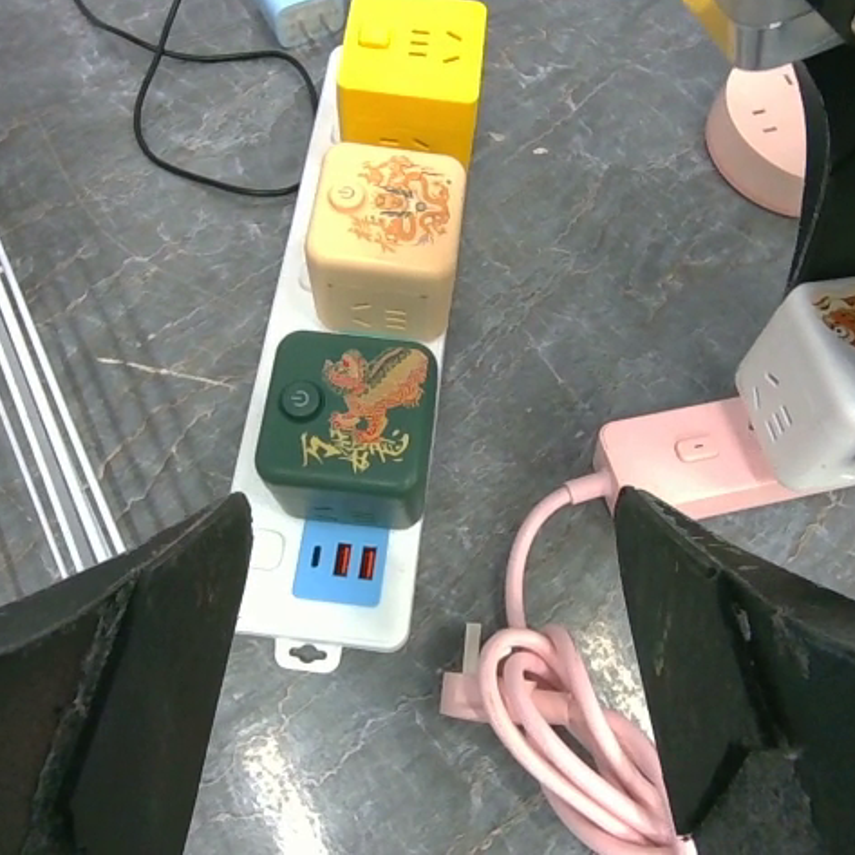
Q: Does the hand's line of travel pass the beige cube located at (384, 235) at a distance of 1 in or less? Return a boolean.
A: False
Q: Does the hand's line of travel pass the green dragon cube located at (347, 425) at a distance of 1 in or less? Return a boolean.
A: False
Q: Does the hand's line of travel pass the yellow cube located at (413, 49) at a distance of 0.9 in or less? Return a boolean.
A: True
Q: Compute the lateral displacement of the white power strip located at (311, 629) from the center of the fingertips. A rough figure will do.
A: Left by 2 in.
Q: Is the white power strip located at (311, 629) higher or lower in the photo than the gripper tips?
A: Lower.
